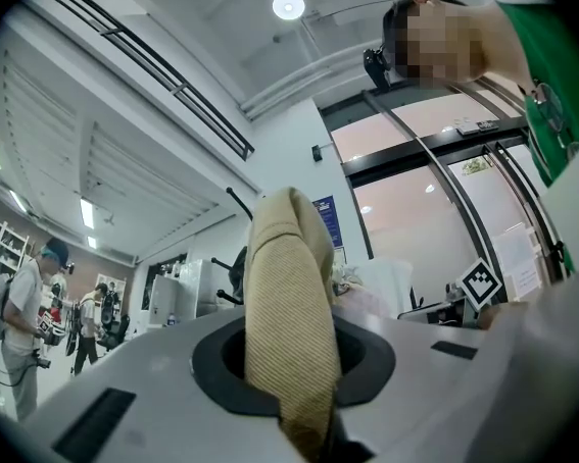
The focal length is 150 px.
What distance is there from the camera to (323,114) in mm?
2435

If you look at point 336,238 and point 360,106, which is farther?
point 360,106

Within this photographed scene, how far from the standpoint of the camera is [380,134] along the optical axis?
1652 mm

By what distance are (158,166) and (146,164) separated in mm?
463

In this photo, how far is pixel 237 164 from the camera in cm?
151.6

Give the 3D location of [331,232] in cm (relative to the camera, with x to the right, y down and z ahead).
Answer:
(31.6, 0.5, 114.2)

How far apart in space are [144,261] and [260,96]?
5.250 meters

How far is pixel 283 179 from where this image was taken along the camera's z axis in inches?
65.97

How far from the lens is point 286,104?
98.09 inches

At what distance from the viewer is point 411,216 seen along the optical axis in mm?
1190

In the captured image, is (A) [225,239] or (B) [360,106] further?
(B) [360,106]

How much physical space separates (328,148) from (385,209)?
0.870 metres

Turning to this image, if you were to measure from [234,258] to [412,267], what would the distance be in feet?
4.989

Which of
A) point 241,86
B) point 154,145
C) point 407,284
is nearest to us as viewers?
point 407,284

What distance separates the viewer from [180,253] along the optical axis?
2875 mm

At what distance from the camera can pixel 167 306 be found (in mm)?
1001

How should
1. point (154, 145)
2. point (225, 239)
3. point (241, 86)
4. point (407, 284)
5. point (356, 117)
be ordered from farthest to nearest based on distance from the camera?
point (241, 86) > point (356, 117) > point (225, 239) > point (154, 145) > point (407, 284)

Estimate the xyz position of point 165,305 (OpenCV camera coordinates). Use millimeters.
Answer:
(-1002, 616, 988)

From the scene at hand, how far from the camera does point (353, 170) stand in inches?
60.41

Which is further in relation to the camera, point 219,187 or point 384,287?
point 219,187

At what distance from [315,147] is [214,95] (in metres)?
2.111

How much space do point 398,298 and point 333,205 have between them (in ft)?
2.683

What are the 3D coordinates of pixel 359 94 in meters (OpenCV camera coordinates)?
(1.337, -2.552, 2.142)
